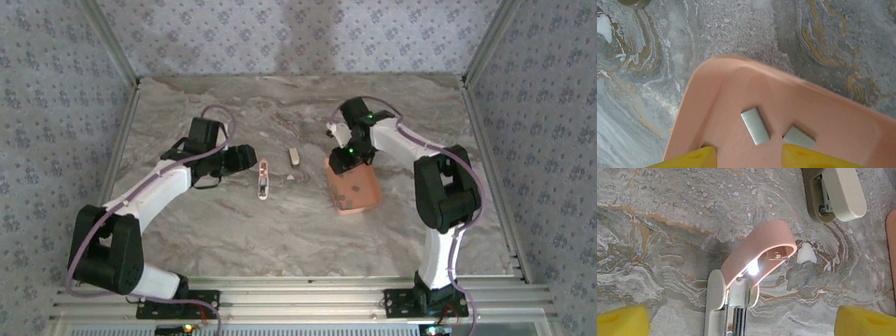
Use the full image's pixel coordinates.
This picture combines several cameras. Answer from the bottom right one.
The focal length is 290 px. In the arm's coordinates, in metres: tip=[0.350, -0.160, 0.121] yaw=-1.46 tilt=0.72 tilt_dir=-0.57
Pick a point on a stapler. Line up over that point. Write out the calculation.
Stapler: pixel (727, 319)
Where the gripper would land: (663, 281)
Offset right in the image: about 0.038 m
Offset up in the image: about -0.024 m
Image right, in the arm's axes = (cos(yaw), sin(yaw)) = (cos(-1.46), sin(-1.46)) = (0.111, -0.994)
Image up, in the arm's axes = (-sin(yaw), cos(yaw)) = (0.994, 0.111)
Move = offset right * image right + offset up * image up = 0.038 * (0.111, -0.994) + (-0.024) * (0.994, 0.111) = (-0.020, -0.040) m
New position = tip + move = (0.350, -0.160) + (-0.020, -0.040) = (0.330, -0.200) m
Distance to move = sqrt((-0.020)^2 + (-0.040)^2) = 0.045 m
Lined up to begin with (within 0.02 m)? 0.045 >= 0.02, so no
